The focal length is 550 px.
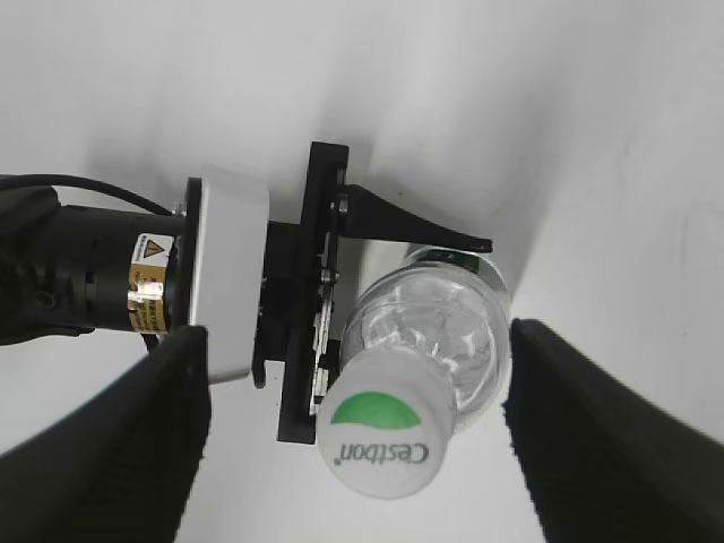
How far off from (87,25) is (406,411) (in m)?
0.323

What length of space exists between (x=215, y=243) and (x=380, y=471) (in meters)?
0.089

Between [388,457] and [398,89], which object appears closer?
[388,457]

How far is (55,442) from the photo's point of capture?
0.076 m

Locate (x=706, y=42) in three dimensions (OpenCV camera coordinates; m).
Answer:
(0.155, -0.095, 0.254)

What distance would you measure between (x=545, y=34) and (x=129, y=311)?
0.764 feet

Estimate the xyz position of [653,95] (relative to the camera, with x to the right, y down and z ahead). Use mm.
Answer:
(135, -73, 263)

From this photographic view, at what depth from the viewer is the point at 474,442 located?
30.5 centimetres

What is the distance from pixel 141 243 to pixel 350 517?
0.204 meters

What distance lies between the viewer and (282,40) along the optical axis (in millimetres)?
305

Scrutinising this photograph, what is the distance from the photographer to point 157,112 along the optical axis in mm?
331

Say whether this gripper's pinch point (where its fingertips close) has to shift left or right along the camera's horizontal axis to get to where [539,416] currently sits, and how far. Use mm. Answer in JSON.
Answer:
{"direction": "right", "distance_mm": 33}

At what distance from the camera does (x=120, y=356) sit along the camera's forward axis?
36.0cm

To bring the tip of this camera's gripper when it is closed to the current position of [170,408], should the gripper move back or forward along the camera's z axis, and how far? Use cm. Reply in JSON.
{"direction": "back", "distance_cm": 2.3}

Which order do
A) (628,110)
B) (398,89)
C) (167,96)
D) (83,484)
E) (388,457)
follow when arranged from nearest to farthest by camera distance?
(83,484), (388,457), (628,110), (398,89), (167,96)

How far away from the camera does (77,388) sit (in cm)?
37.2

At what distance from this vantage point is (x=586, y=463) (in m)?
0.085

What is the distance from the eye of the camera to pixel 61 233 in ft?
0.801

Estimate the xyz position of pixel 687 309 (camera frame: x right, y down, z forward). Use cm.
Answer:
(15.5, 2.8, 27.0)

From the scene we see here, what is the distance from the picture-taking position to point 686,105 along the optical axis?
0.260 metres

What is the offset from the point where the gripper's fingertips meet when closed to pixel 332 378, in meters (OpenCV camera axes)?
(-0.014, 0.035, 0.144)

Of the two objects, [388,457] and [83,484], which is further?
[388,457]

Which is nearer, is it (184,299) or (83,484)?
(83,484)

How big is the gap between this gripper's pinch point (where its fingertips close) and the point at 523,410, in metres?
0.035

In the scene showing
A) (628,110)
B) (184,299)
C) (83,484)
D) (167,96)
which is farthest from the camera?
(167,96)

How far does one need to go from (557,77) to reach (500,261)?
0.311 ft
